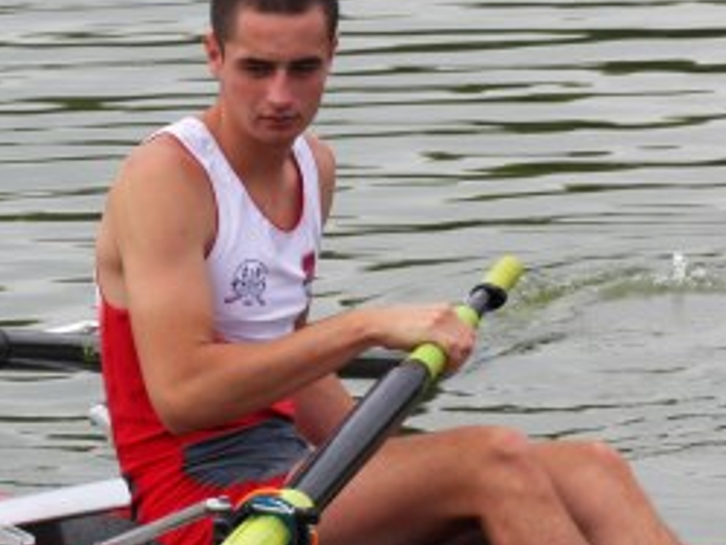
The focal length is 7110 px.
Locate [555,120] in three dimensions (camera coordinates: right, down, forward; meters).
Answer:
(0.93, -0.73, 34.45)

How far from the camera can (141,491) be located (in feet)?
61.3

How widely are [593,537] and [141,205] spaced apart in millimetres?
1414

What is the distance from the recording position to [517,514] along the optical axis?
1757 centimetres

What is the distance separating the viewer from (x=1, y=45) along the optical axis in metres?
38.9

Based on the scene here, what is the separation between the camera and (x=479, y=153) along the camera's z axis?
108 feet

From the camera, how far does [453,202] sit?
3115cm

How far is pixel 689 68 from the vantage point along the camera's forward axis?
3651 cm

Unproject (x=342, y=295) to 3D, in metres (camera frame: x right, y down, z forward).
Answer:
(-0.08, 0.09, 28.05)

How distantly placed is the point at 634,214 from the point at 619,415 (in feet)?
19.3

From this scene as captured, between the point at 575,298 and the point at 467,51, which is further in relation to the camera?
the point at 467,51

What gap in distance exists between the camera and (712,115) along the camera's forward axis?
3450 cm

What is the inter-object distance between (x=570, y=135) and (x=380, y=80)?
257 cm

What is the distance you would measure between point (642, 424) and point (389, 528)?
6.68 m

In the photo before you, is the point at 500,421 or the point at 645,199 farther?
the point at 645,199

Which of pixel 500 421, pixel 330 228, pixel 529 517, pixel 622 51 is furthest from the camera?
pixel 622 51

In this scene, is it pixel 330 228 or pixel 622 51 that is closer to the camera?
pixel 330 228

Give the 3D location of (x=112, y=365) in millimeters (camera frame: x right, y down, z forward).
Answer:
(-653, 243, 18504)

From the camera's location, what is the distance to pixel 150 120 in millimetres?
34624

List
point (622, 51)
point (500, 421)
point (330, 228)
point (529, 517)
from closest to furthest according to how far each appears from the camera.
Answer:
point (529, 517), point (500, 421), point (330, 228), point (622, 51)

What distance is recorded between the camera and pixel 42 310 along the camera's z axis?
91.2ft

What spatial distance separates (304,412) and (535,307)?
8711mm

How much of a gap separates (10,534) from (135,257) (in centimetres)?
137
